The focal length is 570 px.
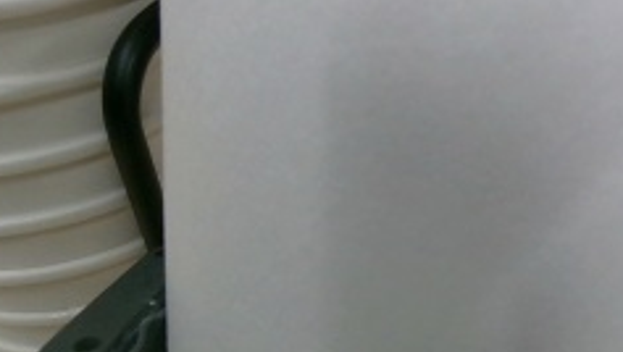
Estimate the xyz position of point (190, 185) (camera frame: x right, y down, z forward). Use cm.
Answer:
(-1.2, 0.1, 6.1)

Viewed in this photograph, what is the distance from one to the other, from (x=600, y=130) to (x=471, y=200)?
1.3 centimetres

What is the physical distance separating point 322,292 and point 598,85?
30mm

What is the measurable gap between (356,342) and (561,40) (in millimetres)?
31

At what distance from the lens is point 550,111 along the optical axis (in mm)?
46

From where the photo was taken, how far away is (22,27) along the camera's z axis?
0.105 metres

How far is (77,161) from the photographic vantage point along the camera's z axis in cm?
11.9

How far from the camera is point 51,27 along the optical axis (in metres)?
0.107

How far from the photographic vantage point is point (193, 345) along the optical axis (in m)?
0.062

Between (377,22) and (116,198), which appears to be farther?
(116,198)

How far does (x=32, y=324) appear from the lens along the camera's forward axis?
138 millimetres

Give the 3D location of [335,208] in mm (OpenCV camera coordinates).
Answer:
(2, 3, 50)

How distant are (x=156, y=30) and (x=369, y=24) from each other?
75 mm

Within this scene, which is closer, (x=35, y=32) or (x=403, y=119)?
(x=403, y=119)

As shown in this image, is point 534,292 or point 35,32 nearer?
point 534,292

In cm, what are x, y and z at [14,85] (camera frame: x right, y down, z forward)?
(-5.0, -1.5, 10.7)

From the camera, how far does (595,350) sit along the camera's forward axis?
0.153ft

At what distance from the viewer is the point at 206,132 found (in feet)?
0.194

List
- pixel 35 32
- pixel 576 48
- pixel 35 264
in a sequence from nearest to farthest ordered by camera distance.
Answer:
pixel 576 48, pixel 35 32, pixel 35 264

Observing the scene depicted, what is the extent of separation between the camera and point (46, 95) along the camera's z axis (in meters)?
0.111

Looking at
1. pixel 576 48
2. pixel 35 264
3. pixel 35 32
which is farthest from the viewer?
pixel 35 264
